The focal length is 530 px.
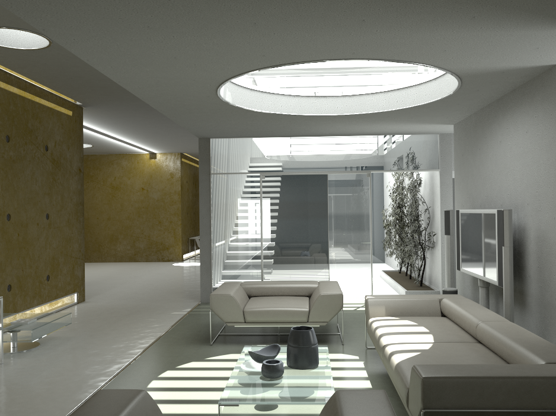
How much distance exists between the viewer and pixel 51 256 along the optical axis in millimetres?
7830

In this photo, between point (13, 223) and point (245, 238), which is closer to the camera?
point (13, 223)

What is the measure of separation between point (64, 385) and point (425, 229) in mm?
6408

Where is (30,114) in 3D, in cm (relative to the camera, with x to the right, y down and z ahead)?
(-341, -129, 728)

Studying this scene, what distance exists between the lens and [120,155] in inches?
629

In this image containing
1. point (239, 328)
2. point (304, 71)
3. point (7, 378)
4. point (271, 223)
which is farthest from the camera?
point (271, 223)

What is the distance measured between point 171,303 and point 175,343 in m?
2.72

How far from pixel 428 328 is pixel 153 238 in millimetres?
12404

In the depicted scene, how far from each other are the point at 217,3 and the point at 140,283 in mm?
8822

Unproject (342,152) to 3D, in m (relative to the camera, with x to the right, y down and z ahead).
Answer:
(1.05, -0.89, 8.50)

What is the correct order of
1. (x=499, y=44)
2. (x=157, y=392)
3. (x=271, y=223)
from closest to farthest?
(x=499, y=44), (x=157, y=392), (x=271, y=223)

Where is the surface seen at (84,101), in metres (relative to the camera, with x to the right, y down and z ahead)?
(-3.13, -1.72, 8.53)

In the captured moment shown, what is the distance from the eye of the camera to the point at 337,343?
5.83 meters

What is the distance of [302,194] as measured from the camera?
8.50 meters

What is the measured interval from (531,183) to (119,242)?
13211mm

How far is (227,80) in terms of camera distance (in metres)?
4.86

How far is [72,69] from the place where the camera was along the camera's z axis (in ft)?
21.8

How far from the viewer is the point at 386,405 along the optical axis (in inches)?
95.0

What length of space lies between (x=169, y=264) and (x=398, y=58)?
11841 mm

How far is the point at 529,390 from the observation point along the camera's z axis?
2789 millimetres

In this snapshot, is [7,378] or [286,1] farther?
[7,378]

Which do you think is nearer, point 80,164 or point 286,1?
point 286,1

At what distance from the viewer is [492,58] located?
4.27 m
